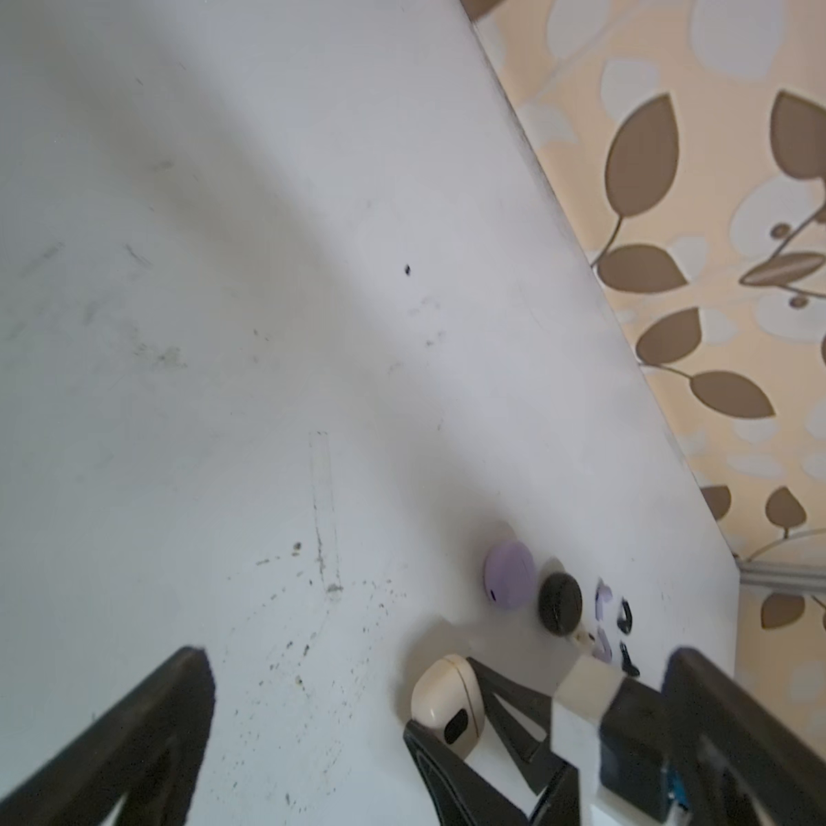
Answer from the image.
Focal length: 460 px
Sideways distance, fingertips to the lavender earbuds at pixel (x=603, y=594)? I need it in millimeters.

172 millimeters to the right, roughly.

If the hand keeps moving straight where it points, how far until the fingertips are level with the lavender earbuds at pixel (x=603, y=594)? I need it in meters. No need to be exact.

Around 0.28 meters to go.

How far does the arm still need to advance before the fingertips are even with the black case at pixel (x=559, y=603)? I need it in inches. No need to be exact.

9 inches forward.

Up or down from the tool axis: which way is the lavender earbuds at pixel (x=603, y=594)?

It's down in the gripper's frame.

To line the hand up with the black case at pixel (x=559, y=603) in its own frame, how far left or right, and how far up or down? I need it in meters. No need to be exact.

Shift 0.10 meters to the right and 0.22 meters down.

